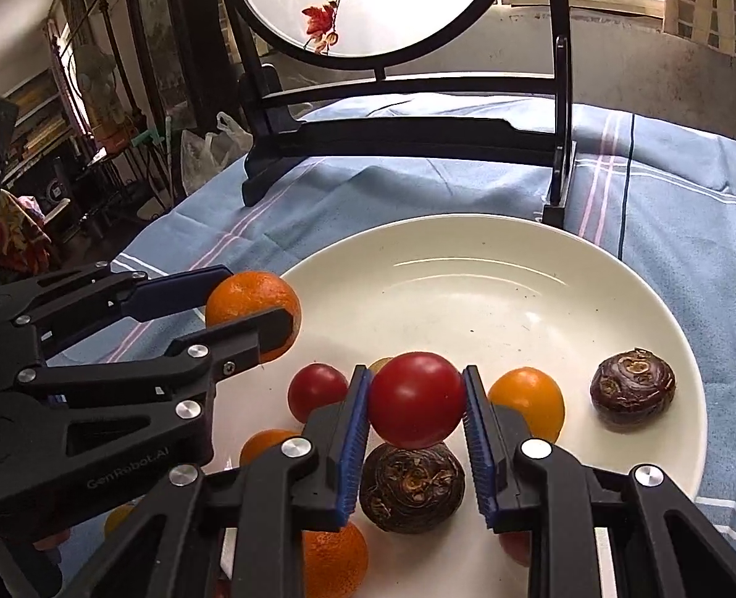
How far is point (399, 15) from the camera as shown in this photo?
264 millimetres

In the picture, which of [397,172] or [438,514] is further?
[397,172]

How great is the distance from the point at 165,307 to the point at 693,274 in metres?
0.33

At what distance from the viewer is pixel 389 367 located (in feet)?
0.36

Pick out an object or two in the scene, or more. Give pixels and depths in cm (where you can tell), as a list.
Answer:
- plate (508, 293): 22.3 cm
- red tomato (415, 399): 10.0 cm
- dark brown water chestnut (633, 387)
- small orange fruit (530, 401): 14.4 cm

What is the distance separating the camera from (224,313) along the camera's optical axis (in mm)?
156

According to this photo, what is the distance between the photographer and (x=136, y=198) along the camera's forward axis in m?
2.48

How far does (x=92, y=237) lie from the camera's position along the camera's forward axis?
8.615ft

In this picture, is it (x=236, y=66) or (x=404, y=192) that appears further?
(x=236, y=66)

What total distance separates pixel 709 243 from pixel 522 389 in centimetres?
22.9

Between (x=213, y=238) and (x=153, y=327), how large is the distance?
12.5cm

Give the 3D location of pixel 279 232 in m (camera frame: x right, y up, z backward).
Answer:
(-0.082, 0.059, -0.338)

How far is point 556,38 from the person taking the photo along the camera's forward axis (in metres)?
0.21

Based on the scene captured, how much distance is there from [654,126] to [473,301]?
1.279ft

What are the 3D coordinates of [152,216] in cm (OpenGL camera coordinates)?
(-137.6, 49.4, -208.8)

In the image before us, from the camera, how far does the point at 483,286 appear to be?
0.23 m

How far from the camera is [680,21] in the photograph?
15.51 inches

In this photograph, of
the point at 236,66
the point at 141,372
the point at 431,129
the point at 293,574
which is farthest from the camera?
the point at 236,66
